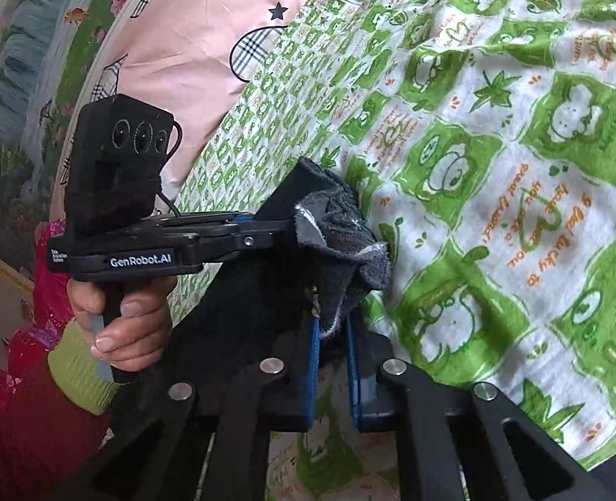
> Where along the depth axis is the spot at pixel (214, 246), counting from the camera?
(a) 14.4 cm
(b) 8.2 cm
a
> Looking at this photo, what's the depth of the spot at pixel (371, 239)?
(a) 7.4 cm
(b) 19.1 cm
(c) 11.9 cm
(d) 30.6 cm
c
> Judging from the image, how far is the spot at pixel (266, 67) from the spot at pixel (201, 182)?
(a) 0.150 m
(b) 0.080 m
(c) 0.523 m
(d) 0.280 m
d
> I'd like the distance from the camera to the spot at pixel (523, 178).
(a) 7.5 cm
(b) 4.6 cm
a
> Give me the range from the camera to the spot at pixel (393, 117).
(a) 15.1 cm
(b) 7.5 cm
a
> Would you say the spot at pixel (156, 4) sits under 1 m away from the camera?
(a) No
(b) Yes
b
